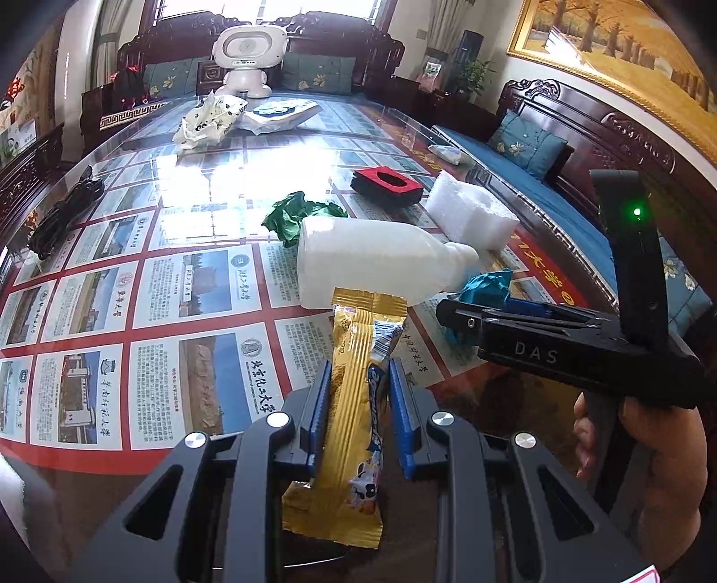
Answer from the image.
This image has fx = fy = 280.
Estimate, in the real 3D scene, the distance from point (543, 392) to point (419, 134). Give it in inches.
Approx. 30.1in

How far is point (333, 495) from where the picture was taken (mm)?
Approx. 74mm

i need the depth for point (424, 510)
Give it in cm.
Approx. 11.6cm

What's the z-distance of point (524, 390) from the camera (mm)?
Approx. 184mm

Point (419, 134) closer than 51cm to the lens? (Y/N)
N

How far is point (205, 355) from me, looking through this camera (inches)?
Approx. 5.8in

